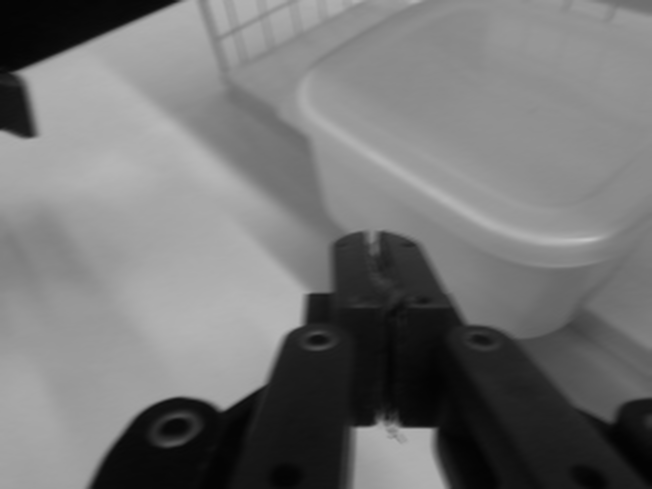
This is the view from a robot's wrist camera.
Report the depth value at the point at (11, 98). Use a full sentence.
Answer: The distance between the camera and the point at (11, 98) comes out to 169 mm.
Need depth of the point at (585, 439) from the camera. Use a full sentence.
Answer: The point at (585, 439) appears at a camera distance of 51 mm.
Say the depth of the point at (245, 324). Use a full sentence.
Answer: The range from the camera to the point at (245, 324) is 195 mm.
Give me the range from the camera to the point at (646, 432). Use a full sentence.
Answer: The point at (646, 432) appears at a camera distance of 54 mm.
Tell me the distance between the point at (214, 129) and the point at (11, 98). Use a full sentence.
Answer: From the point at (214, 129) to the point at (11, 98) it is 130 mm.
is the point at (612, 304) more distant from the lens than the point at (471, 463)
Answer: yes
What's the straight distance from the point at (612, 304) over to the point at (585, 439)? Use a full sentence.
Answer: The actual distance between the point at (612, 304) and the point at (585, 439) is close to 135 mm.
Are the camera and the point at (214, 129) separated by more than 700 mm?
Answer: no
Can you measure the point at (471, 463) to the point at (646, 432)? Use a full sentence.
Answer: Going straight from the point at (471, 463) to the point at (646, 432) covers 23 mm.
